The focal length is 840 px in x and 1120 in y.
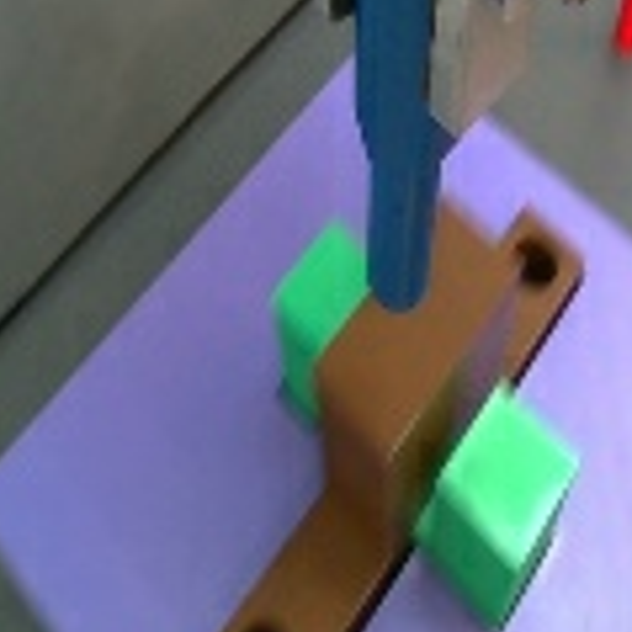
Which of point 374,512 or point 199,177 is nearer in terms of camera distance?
point 374,512

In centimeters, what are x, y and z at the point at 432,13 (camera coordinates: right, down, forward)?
(2.0, -3.9, 14.0)

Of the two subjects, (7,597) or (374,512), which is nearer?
(374,512)

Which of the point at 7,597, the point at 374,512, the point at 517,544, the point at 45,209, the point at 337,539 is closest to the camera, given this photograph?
the point at 517,544

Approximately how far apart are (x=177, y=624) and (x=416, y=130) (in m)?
0.180

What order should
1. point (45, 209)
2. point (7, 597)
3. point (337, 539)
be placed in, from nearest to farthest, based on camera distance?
1. point (337, 539)
2. point (7, 597)
3. point (45, 209)

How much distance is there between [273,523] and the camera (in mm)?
303

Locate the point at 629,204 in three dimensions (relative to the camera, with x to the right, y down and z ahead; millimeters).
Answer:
(157, -42, 406)

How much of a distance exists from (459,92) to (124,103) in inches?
12.09

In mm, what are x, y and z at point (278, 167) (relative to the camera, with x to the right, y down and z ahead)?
(-16, -49, 361)

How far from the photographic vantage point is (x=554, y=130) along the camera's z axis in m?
0.426

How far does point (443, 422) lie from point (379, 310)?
33mm

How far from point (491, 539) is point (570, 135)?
23.1 centimetres

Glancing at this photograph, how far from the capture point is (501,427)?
0.252 m

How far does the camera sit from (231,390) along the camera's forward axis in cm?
32.4

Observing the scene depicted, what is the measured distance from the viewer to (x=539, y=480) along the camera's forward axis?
24.5 cm

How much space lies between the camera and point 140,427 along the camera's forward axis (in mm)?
321

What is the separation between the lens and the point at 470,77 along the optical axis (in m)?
0.138

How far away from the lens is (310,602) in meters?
0.283

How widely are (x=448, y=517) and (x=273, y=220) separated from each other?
0.440ft

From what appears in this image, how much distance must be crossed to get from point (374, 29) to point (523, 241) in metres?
0.197

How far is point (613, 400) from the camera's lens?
311mm

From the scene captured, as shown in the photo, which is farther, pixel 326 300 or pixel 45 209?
pixel 45 209
